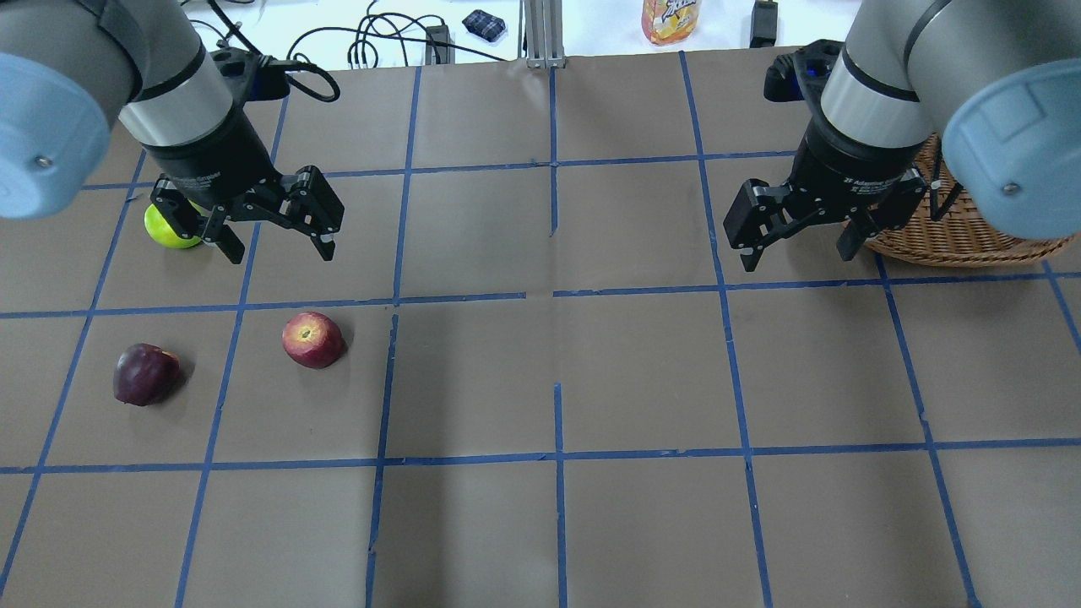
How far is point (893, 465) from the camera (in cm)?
76.2
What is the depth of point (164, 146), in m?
0.420
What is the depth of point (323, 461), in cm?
80.0
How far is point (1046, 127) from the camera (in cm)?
23.1
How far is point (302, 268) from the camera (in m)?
0.930
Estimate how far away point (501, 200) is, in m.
0.958
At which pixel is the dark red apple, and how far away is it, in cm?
(143, 374), 79.8 cm
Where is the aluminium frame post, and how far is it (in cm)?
(542, 19), 97.5 cm
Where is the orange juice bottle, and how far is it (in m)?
(662, 20), 1.140 m
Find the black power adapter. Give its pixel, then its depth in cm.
(763, 20), 115.8 cm
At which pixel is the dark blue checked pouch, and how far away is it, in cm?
(487, 26), 120.8 cm
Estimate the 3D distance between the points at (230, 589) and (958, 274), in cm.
108.3
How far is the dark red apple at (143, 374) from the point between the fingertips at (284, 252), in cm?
37.9
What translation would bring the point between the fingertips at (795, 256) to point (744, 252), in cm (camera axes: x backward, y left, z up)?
2.6, 5.6, 0.2
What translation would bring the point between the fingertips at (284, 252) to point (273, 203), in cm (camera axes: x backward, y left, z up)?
7.8, -2.5, 3.6
